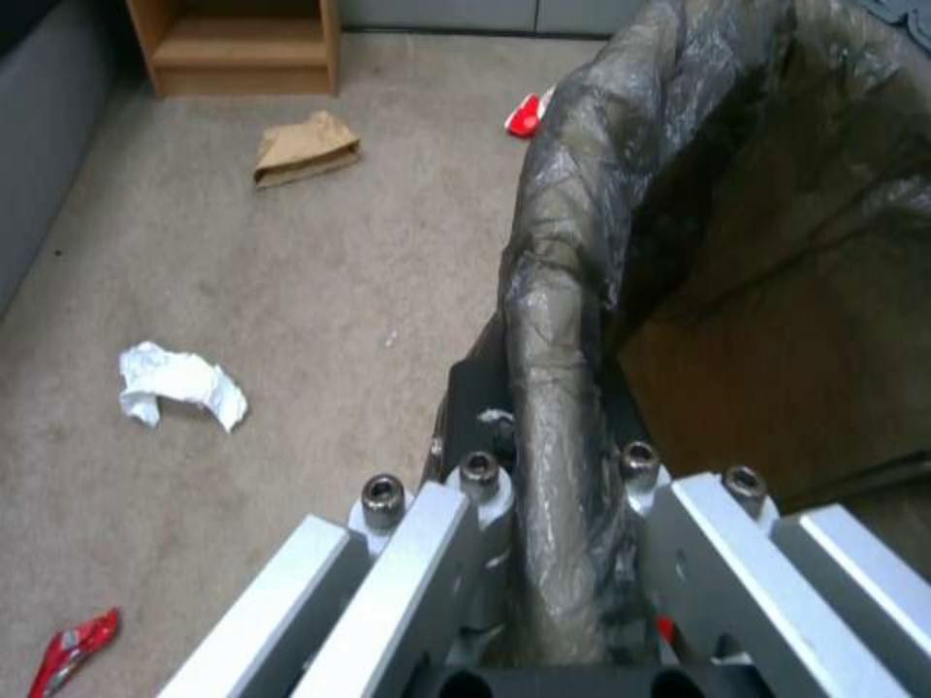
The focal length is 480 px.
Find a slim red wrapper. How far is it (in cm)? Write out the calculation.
Position in the image: (75, 644)
Endpoints: (55, 634), (81, 662)
Size in pixels = √((81 - 55)² + (662 - 634)²) = 38 px
Physical size ≈ 3.6 cm
Distance = focal length · physical size / size in pixels = 480 · 3.6 / 38 = 45.5 cm
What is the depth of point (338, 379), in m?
0.64
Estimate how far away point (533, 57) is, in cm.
126.8
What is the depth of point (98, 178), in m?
0.86
